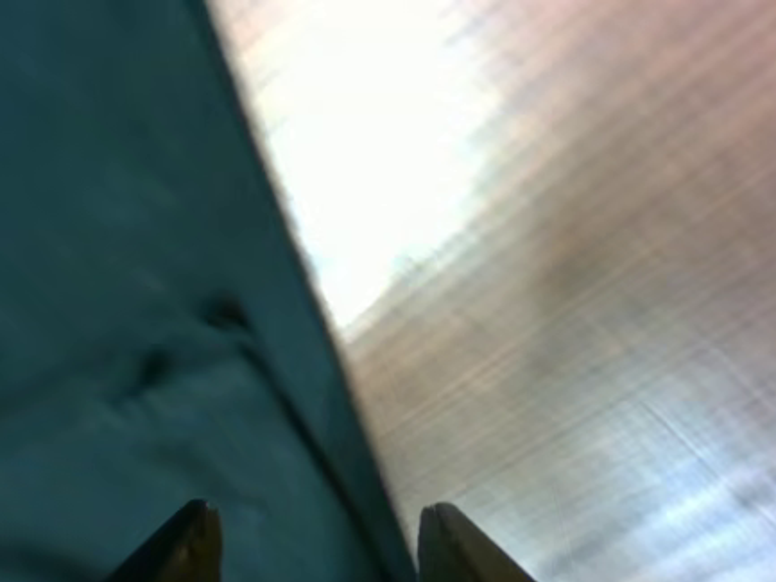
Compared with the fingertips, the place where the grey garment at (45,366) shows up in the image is higher.
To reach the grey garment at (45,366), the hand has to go left.
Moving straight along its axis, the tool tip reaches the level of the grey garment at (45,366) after 7.2 cm.
